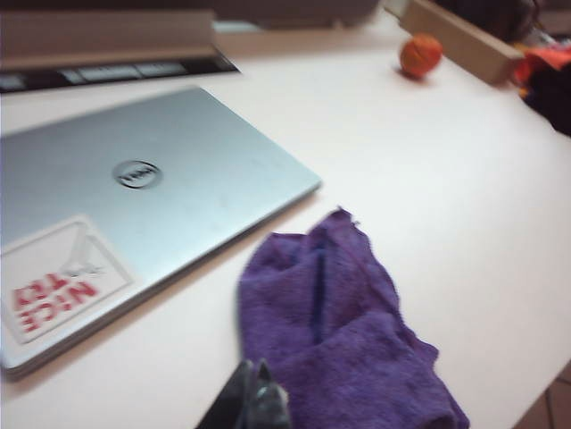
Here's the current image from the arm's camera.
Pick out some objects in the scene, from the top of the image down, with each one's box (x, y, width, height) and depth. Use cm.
1. cardboard box: [401, 0, 123, 84], 85.6 cm
2. orange ball: [400, 33, 43, 45], 74.8 cm
3. silver laptop: [1, 88, 319, 288], 35.6 cm
4. purple cloth: [239, 210, 230, 219], 31.2 cm

